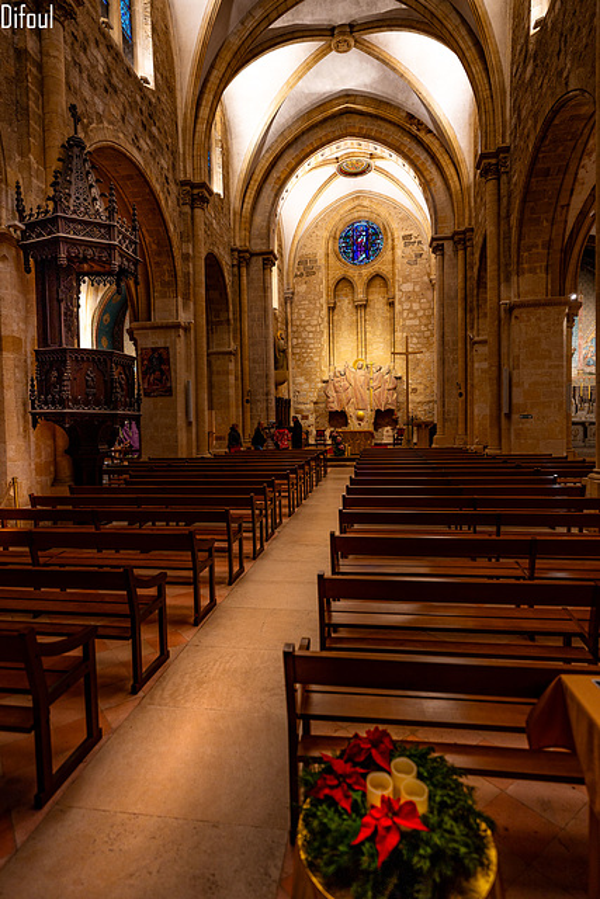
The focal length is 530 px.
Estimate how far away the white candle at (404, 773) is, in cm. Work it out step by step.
Edges: (396, 757), (399, 797)
True size ≈ 9.3 cm
Size in the image = √((399 - 396)² + (797 - 757)²) = 40 px
Distance = focal length · true size / size in the image = 530 · 9.3 / 40 = 123.2 cm
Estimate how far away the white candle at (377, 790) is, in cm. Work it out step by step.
Edges: (378, 771), (378, 806)
True size ≈ 7.8 cm
Size in the image = 806 - 771 = 35 px
Distance = focal length · true size / size in the image = 530 · 7.8 / 35 = 118.1 cm
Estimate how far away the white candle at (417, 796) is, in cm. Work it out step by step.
Edges: (420, 780), (420, 815)
True size ≈ 7.6 cm
Size in the image = 815 - 780 = 35 px
Distance = focal length · true size / size in the image = 530 · 7.6 / 35 = 115.1 cm
